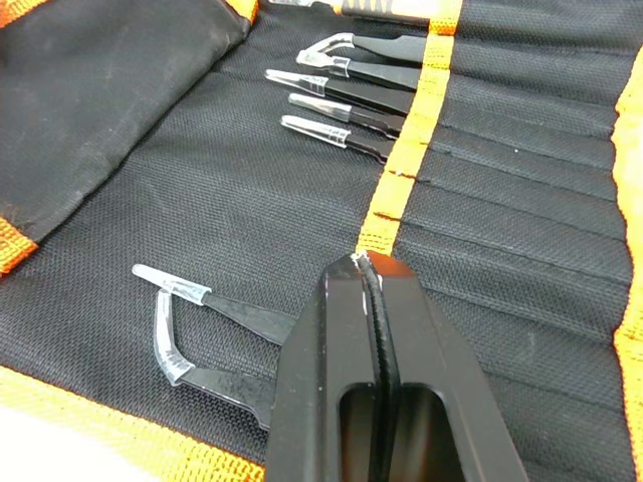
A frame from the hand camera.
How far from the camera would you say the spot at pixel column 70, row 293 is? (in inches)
4.1 in
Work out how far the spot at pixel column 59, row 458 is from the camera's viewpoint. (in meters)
0.082 m
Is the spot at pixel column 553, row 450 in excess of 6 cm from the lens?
Yes
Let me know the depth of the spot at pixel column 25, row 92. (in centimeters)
13.7 cm
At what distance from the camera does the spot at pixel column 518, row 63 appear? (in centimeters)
13.8 cm
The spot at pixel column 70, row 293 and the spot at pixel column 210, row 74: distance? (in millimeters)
98 mm
